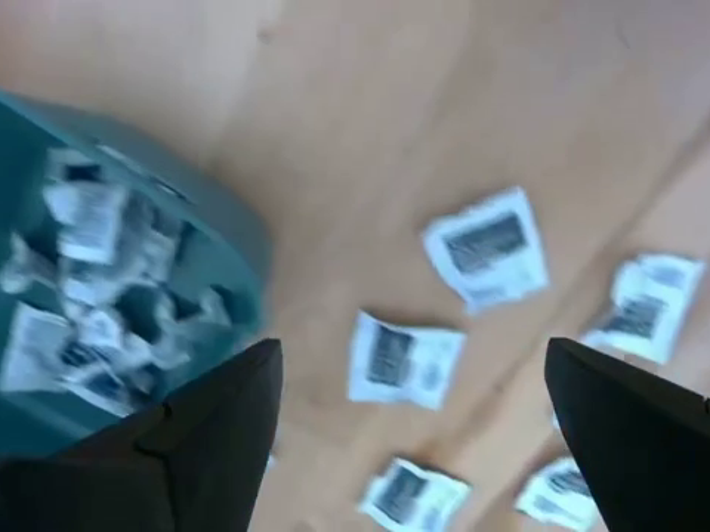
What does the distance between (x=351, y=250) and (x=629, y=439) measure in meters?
0.17

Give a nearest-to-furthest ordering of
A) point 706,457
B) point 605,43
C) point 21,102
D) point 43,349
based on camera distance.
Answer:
point 706,457 → point 21,102 → point 605,43 → point 43,349

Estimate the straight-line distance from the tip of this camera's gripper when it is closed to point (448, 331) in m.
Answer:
0.14

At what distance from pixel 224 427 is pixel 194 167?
17.9cm

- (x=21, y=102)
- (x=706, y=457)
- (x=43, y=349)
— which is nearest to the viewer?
(x=706, y=457)

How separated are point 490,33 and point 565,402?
166 mm

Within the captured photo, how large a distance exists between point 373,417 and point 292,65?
187mm

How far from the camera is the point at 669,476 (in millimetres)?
67

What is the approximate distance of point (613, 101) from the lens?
0.21 m

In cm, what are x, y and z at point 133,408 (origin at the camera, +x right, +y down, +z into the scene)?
(-12.0, 7.8, 26.1)

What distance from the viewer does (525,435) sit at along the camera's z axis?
0.869ft

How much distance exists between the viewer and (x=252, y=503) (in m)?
0.09

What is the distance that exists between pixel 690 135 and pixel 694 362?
11.8cm

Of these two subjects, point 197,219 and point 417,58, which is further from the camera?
point 417,58

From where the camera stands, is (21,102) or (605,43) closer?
(21,102)

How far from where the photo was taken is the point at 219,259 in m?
0.24

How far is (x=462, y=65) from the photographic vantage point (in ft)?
0.68

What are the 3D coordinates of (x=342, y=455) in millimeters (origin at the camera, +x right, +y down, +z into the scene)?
(-7, 112, 280)

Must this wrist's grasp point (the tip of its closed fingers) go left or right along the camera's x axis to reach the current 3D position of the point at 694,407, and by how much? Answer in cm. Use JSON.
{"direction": "right", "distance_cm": 3.8}

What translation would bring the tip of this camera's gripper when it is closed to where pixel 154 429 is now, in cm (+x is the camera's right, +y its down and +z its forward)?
(-4.0, 0.2, -4.4)

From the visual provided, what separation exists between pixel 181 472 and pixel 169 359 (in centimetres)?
20.9

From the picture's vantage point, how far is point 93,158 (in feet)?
0.52

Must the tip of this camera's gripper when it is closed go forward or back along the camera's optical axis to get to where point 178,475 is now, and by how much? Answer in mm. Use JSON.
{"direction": "back", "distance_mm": 48}

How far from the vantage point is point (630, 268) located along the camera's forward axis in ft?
0.74

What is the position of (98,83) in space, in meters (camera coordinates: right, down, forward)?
(-0.118, -0.084, 0.222)

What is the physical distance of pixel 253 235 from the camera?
0.21 m

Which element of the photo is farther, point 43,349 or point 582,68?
point 43,349
